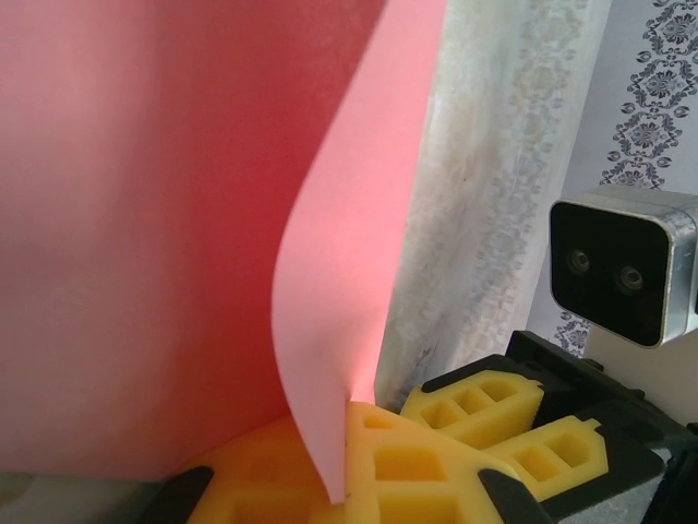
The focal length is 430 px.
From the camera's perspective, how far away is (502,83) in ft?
0.533

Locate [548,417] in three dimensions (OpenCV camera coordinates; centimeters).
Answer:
(5.9, 4.4, 12.3)

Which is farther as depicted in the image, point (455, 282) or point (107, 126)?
point (455, 282)

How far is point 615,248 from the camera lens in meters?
0.118

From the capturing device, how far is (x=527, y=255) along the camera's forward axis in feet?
1.242

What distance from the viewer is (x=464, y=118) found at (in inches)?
5.33

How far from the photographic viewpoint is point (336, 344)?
0.246 ft

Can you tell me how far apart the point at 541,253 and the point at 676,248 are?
16.53 inches

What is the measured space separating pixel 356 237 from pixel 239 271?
21 mm

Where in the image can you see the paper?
[164,219]

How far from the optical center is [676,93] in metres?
0.517

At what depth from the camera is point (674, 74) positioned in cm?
51.4

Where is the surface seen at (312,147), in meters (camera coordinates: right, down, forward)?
(-0.004, -0.016, 0.059)

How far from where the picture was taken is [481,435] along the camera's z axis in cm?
11.3

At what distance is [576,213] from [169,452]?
0.398 feet

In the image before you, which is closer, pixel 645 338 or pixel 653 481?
pixel 653 481

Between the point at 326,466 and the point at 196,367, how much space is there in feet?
0.079

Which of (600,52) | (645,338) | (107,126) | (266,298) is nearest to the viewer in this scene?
(107,126)
